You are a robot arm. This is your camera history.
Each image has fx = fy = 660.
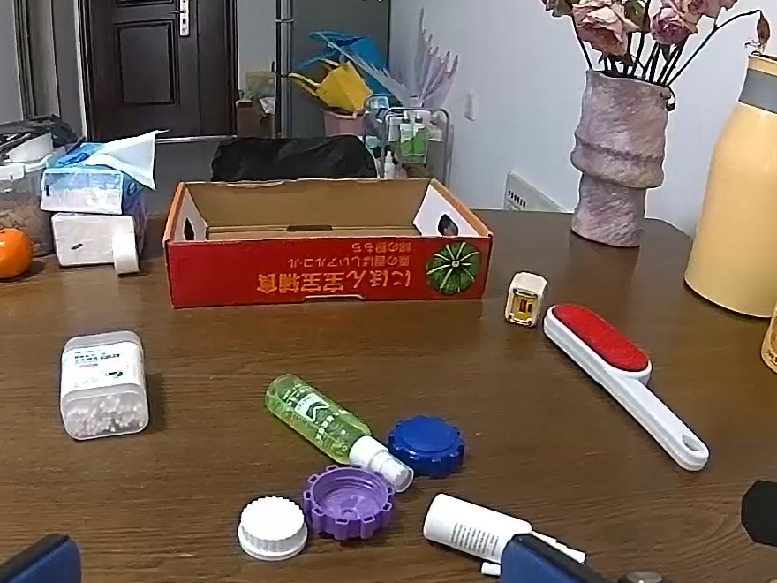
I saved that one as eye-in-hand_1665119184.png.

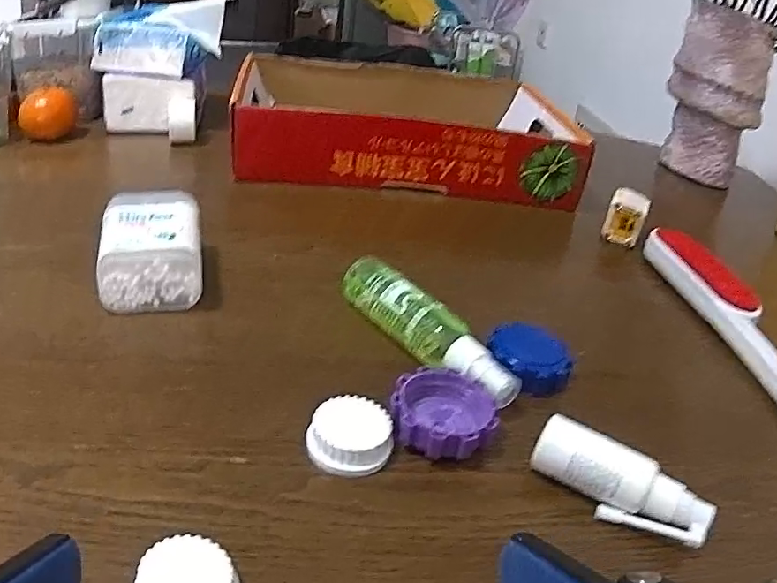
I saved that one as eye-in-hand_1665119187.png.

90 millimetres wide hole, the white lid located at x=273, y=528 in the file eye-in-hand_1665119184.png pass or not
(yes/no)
Yes.
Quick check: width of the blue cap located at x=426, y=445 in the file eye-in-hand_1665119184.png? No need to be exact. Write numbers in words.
Fifty-five millimetres.
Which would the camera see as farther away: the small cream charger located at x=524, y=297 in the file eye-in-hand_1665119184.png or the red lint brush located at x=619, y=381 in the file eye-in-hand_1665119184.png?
The small cream charger.
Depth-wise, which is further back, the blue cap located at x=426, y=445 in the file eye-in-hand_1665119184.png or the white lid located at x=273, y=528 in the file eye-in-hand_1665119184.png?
The blue cap.
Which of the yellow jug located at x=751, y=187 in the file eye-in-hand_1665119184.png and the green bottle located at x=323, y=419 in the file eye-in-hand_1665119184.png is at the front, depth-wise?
The green bottle.
